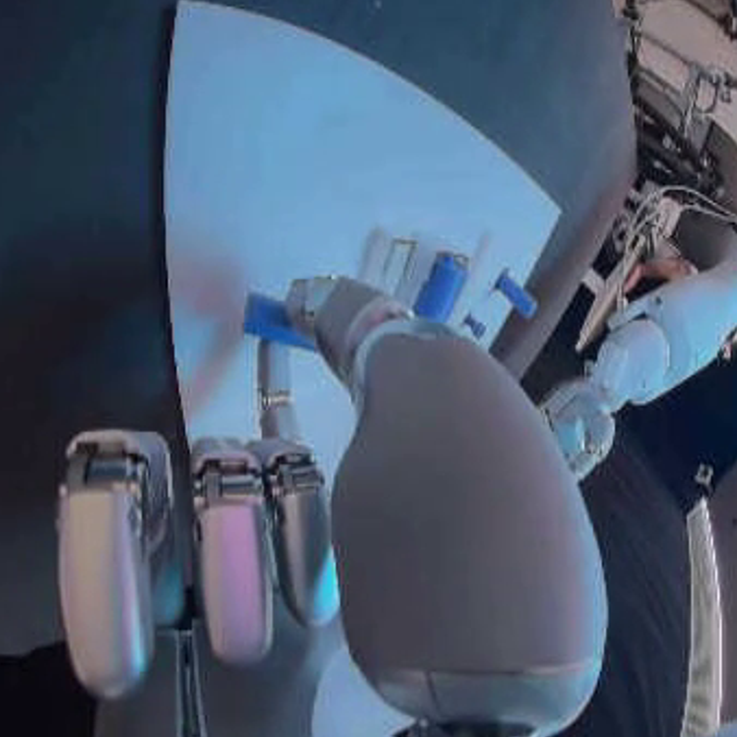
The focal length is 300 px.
How far off is the surface at column 260, row 269 from whoever took this picture? No need to be exact.
~0.13 metres
0.06 metres — is the surface at column 284, row 182 closer than that to the camera? Answer yes or no.
no
Order the surface at column 260, row 103 and the surface at column 502, row 103 by distance to the camera: which is closest?
the surface at column 260, row 103
